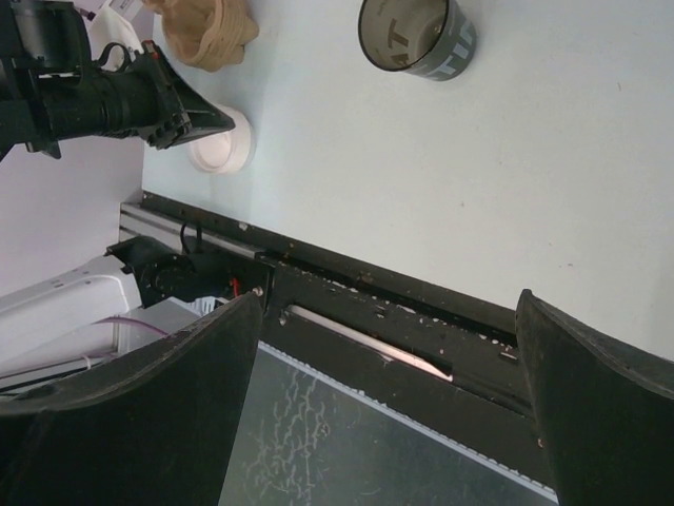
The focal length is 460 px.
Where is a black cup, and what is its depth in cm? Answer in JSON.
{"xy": [416, 32], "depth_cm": 44.4}
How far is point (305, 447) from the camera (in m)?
0.59
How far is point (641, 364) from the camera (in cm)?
8.9
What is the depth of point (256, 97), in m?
0.61
